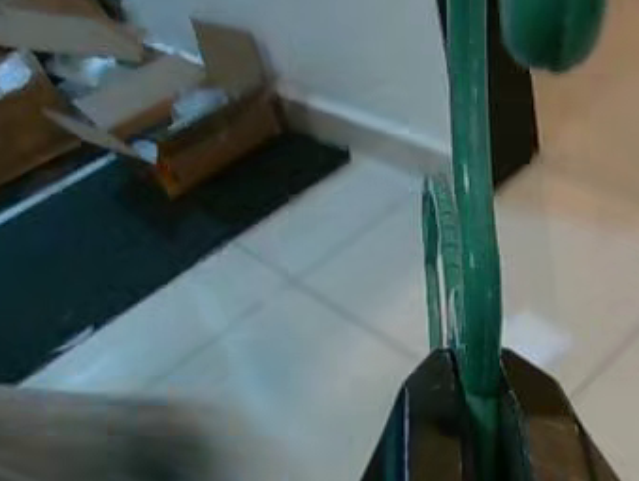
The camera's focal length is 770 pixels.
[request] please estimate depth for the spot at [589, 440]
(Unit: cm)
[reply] Around 7.7 cm
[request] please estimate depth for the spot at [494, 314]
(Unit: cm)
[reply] Around 8.8 cm
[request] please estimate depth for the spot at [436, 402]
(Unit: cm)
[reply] Around 8.4 cm
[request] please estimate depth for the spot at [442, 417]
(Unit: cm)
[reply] Around 8.1 cm
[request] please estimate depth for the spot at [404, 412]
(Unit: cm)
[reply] Around 8.3 cm
